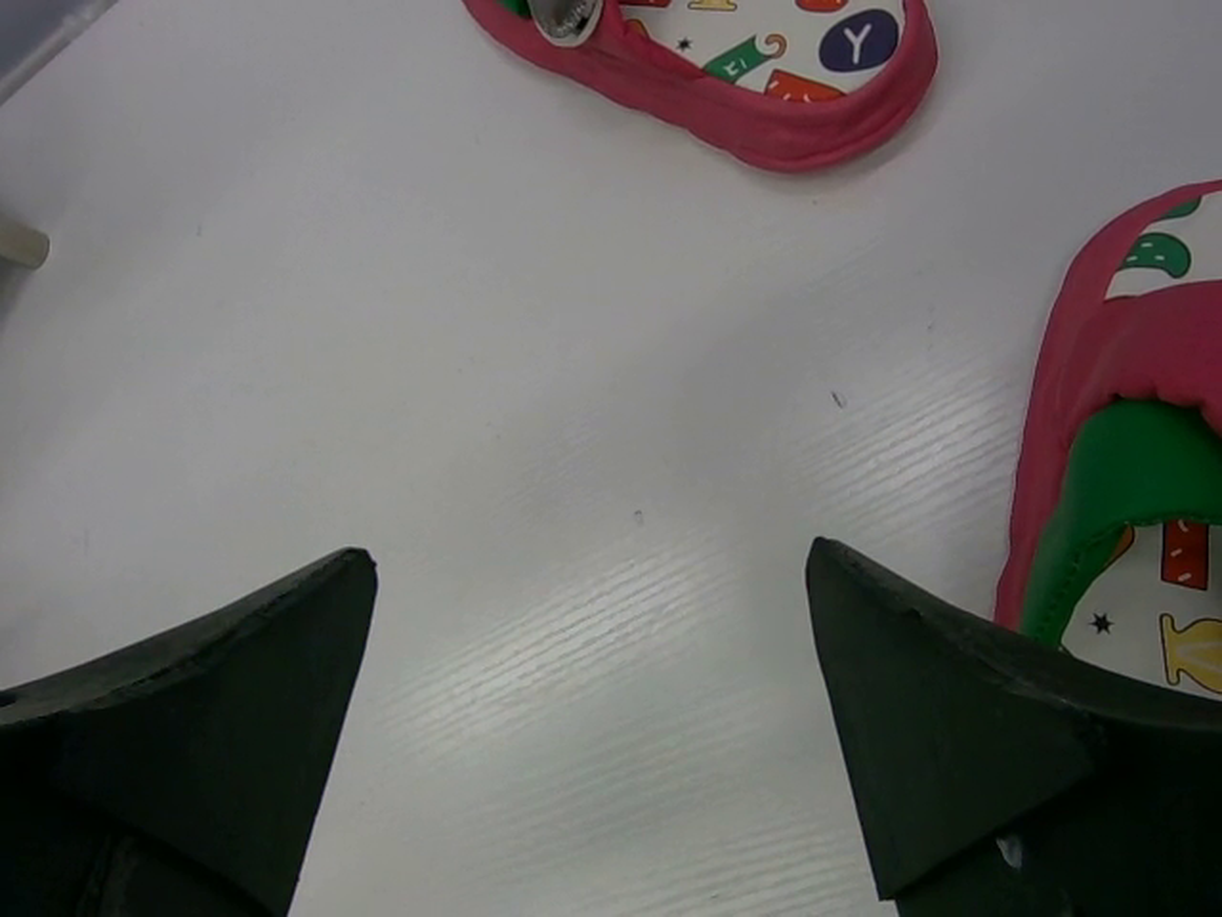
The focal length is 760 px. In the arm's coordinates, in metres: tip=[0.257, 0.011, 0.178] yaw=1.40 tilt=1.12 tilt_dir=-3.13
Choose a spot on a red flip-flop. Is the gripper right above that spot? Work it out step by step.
Red flip-flop: at (791, 85)
Spot straight below the gripper: (747, 590)
Gap right in the picture ~ 0.034 m
Gap up in the picture ~ 0.179 m
Picture right, in the arm's axes = (cos(yaw), sin(yaw)) = (cos(1.40), sin(1.40)) = (0.170, 0.985)
Picture up, in the arm's axes = (-sin(yaw), cos(yaw)) = (-0.985, 0.170)
Move = gap right * picture right + gap up * picture up = 0.034 * (0.170, 0.985) + 0.179 * (-0.985, 0.170) = (-0.171, 0.064) m
Goal = tip + move = (0.257, 0.011) + (-0.171, 0.064) = (0.086, 0.075) m
Distance to move = sqrt((-0.171)**2 + 0.064**2) = 0.183 m
Lined up (within 0.02 m)? 0.183 >= 0.02, so no
